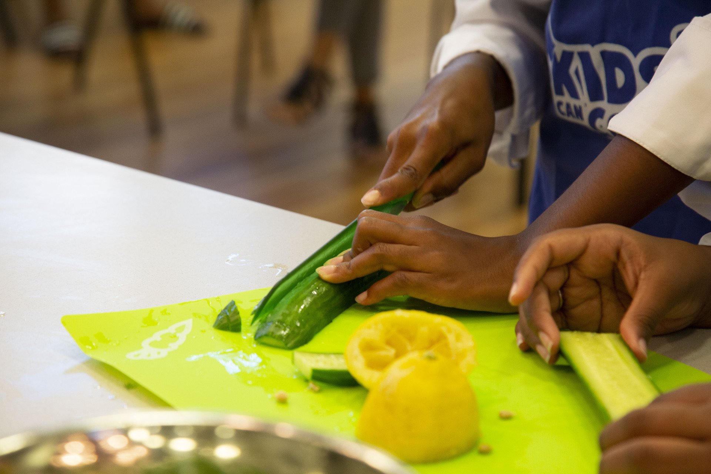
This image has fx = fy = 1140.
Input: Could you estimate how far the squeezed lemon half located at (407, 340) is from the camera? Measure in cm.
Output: Approximately 60.7 cm
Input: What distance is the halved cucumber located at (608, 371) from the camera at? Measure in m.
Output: Approximately 0.592 m
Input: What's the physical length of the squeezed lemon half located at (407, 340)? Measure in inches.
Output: Approximately 2.6 in
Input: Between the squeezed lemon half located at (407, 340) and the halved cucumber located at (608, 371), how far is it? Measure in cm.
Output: Approximately 10.6 cm
